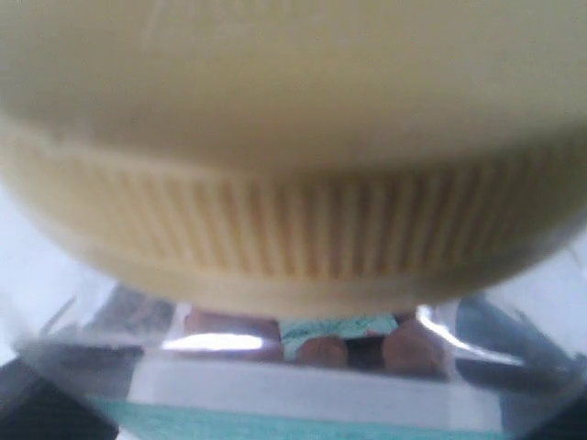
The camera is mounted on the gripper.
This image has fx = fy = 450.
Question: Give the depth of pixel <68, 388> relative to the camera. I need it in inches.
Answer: 3 inches

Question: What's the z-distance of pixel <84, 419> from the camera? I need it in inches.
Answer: 4 inches

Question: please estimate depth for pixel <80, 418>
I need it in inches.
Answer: 4 inches

